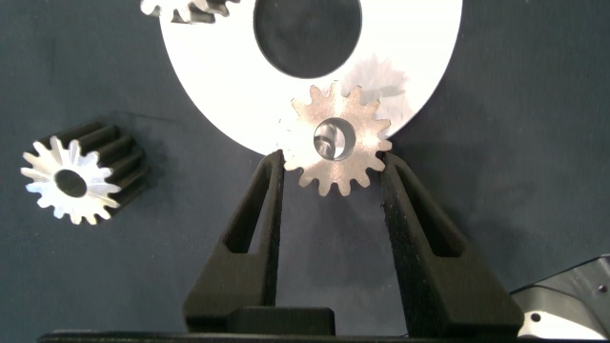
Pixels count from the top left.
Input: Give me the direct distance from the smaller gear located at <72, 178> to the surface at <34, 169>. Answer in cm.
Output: 1.6
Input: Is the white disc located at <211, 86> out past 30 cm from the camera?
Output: no
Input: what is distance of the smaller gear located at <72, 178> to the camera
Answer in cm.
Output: 16.0
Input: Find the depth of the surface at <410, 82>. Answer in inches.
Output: 5.9
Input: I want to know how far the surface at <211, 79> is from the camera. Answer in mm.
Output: 153
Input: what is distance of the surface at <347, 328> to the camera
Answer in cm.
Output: 22.6
